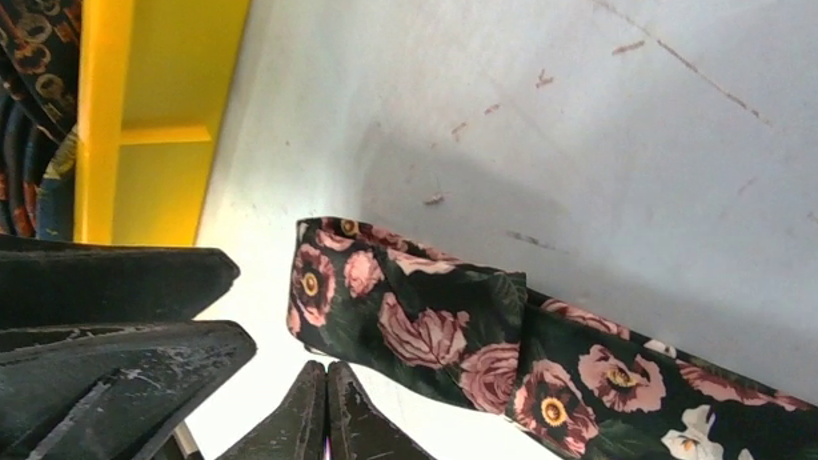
Is the pixel column number of the black rose-printed fabric necktie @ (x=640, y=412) higher than that of the image's centre column? Answer: yes
Which image direction, left or right, takes a centred tool toward the black rose-printed fabric necktie? Answer: right
